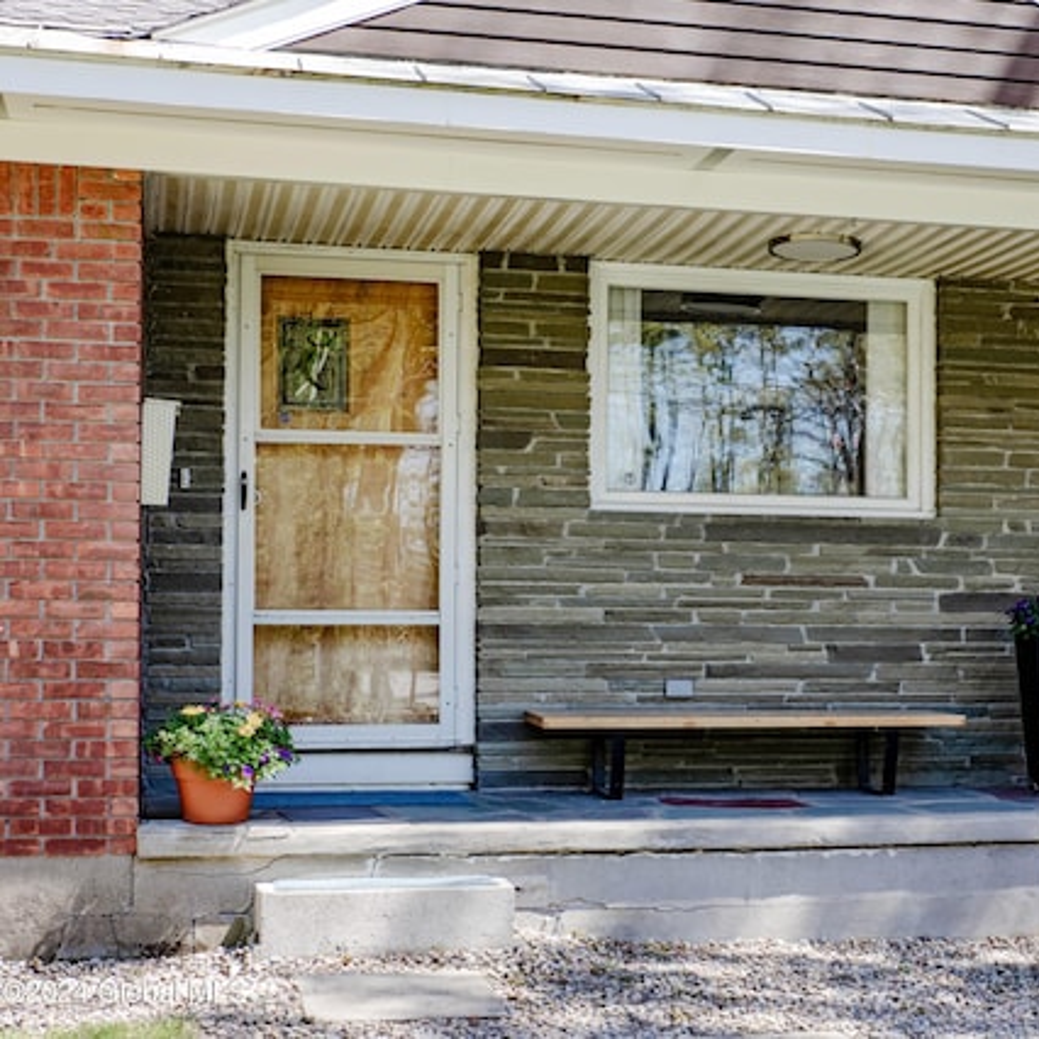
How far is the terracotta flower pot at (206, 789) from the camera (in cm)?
717.2
